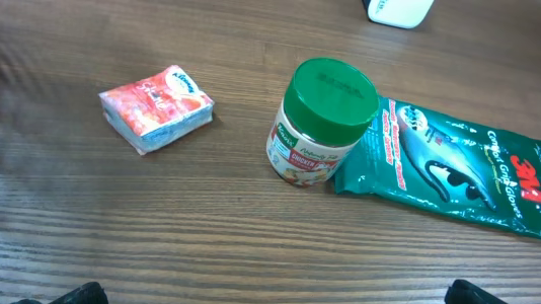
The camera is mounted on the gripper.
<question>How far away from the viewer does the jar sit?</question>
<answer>216 mm.</answer>
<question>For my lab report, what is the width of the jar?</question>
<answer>60 mm.</answer>
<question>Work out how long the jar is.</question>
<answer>101 mm.</answer>
